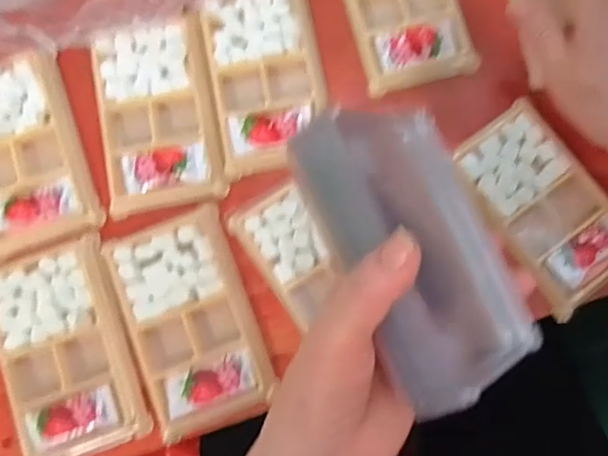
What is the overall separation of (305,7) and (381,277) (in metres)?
0.268

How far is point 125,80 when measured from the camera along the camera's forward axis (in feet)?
1.374

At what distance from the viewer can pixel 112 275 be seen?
0.394 metres

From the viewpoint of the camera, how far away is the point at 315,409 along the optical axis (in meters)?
0.251

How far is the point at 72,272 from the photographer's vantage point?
39.8 cm

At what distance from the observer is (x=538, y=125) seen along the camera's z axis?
1.204 ft

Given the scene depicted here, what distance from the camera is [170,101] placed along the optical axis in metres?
0.424

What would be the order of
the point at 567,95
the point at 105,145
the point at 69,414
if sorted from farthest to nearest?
the point at 105,145 → the point at 69,414 → the point at 567,95

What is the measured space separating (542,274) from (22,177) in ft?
1.176

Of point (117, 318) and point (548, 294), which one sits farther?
point (117, 318)

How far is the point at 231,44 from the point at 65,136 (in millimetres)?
132

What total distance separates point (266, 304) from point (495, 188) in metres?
0.175

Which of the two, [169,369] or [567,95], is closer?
[567,95]

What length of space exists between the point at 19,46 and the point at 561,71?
14.59 inches

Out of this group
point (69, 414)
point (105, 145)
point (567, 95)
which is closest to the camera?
point (567, 95)

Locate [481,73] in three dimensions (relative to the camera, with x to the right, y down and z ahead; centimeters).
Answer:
(13.0, -11.2, 39.5)

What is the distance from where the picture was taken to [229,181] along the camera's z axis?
41.0cm

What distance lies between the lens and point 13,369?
0.396 m

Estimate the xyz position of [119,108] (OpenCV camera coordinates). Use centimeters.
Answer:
(-12.2, -8.0, 41.6)

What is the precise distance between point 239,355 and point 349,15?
0.253m

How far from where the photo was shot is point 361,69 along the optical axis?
1.348 feet

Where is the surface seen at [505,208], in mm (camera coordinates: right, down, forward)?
(135, -13, 357)

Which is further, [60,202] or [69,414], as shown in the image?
[60,202]
